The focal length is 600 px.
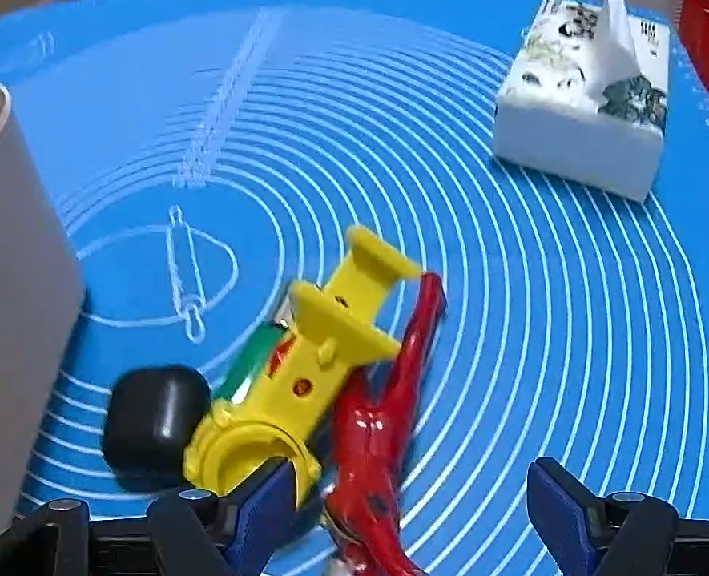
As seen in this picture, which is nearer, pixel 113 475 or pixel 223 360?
pixel 113 475

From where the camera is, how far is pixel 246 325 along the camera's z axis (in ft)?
0.882

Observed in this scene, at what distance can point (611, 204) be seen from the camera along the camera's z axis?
0.302 meters

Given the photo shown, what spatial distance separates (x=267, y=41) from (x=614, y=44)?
258mm

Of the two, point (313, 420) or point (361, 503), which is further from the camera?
point (313, 420)

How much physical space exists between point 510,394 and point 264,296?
0.120 m

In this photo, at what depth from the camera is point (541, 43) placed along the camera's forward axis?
0.307 m

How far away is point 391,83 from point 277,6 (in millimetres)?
156

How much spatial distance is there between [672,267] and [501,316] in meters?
0.098

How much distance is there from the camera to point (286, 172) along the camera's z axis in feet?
1.078

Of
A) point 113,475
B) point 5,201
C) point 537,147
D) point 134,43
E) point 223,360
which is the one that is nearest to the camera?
point 5,201

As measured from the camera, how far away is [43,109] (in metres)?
0.399

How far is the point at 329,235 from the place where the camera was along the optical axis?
298mm

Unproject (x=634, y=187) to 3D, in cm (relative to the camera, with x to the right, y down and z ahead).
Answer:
(14.8, -5.6, 29.3)

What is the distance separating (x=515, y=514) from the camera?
209mm

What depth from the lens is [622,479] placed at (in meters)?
0.213

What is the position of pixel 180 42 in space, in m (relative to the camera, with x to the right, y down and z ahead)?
(-0.141, -0.195, 0.434)

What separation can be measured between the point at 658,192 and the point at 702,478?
169 millimetres

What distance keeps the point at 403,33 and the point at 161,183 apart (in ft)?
0.689

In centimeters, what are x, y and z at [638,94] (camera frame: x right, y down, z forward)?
(14.5, -10.4, 27.7)

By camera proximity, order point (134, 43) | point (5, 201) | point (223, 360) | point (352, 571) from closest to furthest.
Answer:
point (352, 571), point (5, 201), point (223, 360), point (134, 43)

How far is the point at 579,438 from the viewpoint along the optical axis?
226mm
